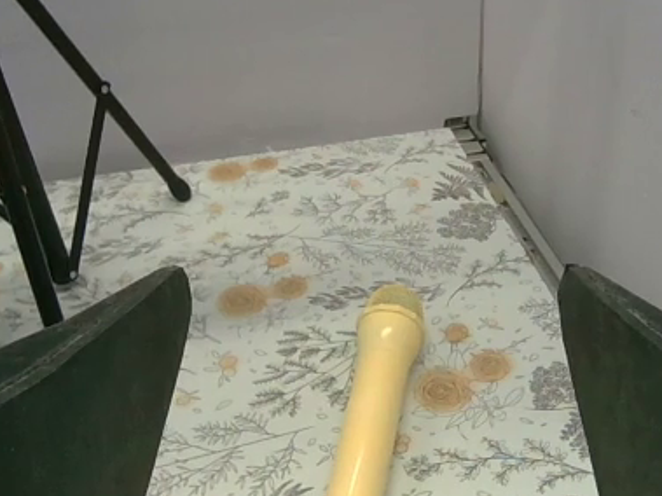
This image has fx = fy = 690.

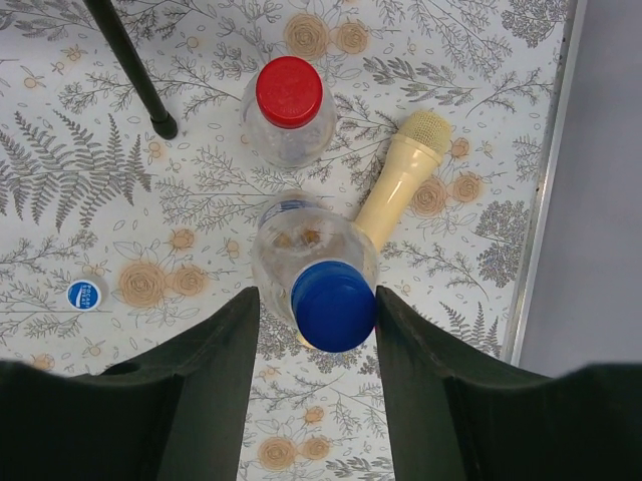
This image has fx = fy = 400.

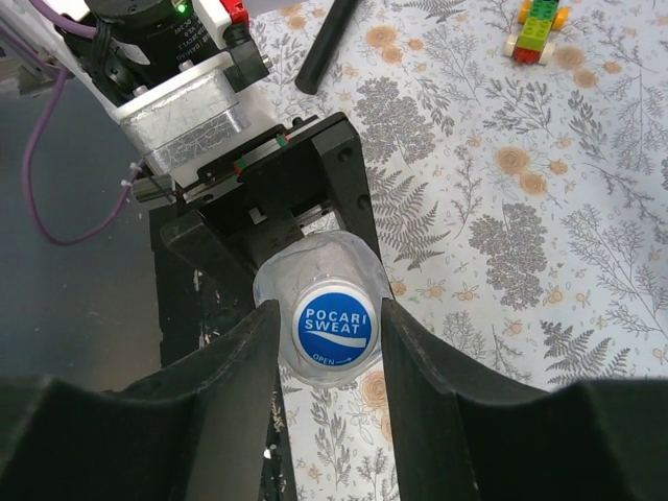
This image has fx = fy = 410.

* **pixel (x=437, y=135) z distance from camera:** 545 mm
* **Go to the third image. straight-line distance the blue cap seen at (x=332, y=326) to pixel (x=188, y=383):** 67 mm
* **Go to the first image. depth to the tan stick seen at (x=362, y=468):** 401 mm
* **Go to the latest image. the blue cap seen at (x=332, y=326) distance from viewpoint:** 136 mm
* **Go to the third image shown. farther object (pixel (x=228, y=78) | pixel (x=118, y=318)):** Pixel (x=118, y=318)
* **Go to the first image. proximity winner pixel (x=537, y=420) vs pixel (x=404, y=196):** Pixel (x=537, y=420)
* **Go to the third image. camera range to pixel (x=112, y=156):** 612 mm
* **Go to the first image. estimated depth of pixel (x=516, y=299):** 543 mm
